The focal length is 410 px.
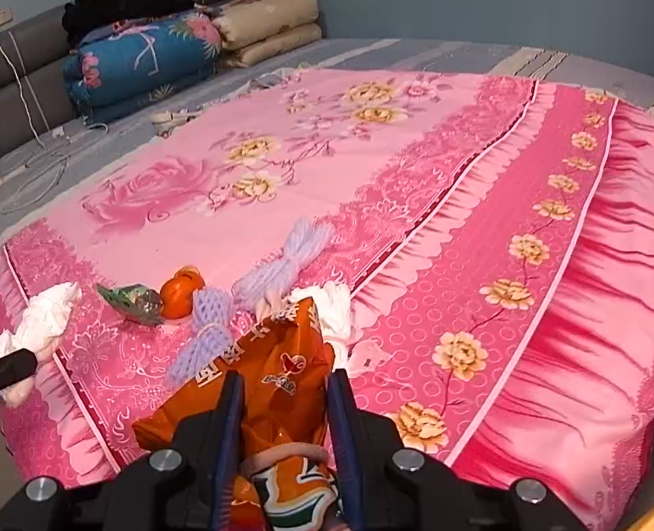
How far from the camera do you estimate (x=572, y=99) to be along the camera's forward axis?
27.32 inches

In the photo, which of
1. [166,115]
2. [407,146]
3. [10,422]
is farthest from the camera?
[166,115]

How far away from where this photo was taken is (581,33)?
3.762ft

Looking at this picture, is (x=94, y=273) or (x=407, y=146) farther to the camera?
(x=407, y=146)

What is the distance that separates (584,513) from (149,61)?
1.706 meters

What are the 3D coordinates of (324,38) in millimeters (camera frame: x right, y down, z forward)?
(14, -1255, 2032)

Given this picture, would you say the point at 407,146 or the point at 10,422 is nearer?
the point at 10,422

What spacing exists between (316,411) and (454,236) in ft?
1.329

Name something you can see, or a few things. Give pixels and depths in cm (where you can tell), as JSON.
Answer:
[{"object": "foam net", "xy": [217, 322]}, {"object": "wrapper", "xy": [132, 301], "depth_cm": 40.7}, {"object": "orange", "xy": [182, 296], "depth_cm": 43.9}, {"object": "bed", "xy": [519, 258], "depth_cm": 42.9}]

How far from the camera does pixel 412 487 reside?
0.072 m

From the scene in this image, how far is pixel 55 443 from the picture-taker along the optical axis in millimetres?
316

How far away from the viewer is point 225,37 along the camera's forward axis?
156.5cm

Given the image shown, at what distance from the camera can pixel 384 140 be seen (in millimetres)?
713

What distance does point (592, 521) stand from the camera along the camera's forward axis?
0.691 ft

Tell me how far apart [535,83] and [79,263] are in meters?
0.971

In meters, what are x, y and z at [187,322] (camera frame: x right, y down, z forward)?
(-0.156, 0.064, 0.443)

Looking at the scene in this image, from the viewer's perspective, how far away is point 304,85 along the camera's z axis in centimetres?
111.9

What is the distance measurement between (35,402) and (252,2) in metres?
1.970
